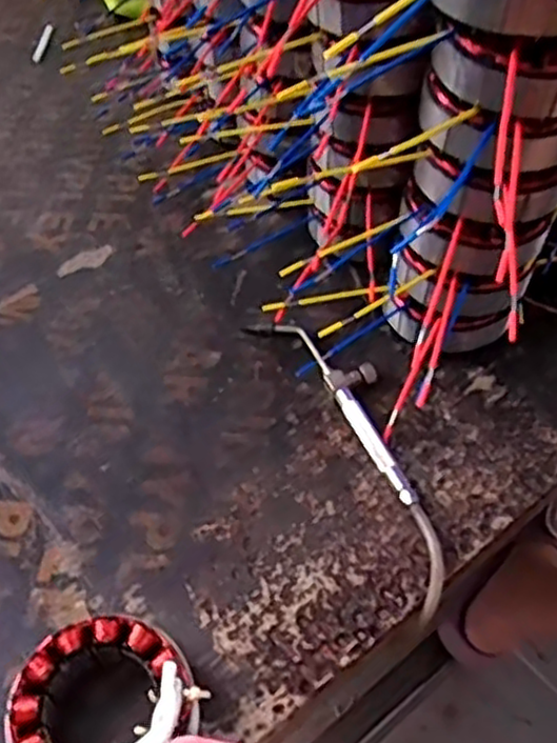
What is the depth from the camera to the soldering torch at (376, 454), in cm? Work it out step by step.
Opposite edges: (251, 325), (430, 620)
Physical size parallel to the image plane ~ 21.6 cm
Size in pixels = sqrt((430 - 251)**2 + (620 - 325)**2) = 345 px
Focal length ~ 760 px
Depth = focal length * physical size / size in pixels = 760 * 21.6 / 345 = 47.6 cm
